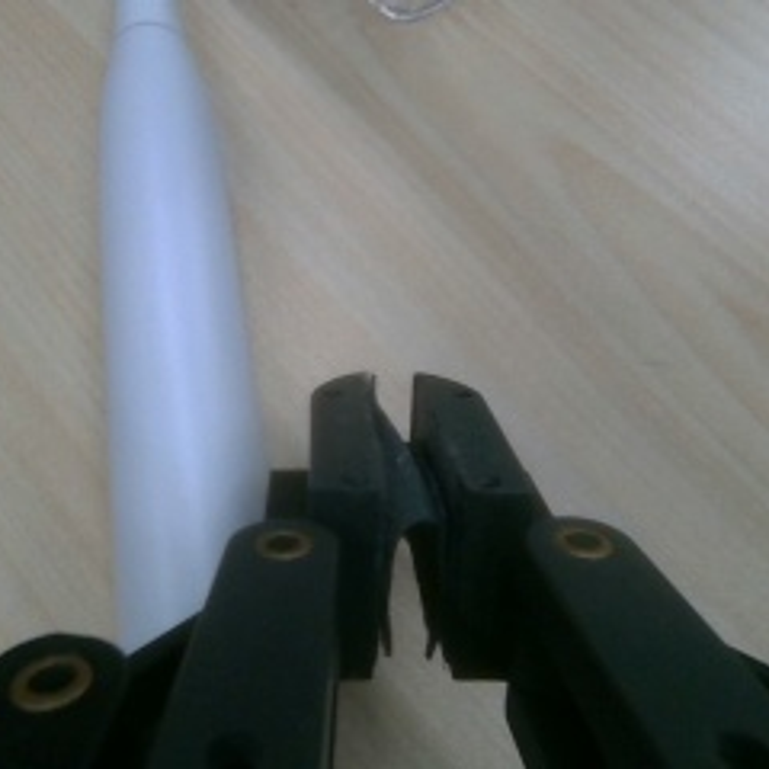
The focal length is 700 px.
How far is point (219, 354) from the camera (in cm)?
12.1
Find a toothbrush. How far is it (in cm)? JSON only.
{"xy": [187, 443], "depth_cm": 9.3}
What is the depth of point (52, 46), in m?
0.16
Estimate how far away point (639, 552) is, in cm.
6.8
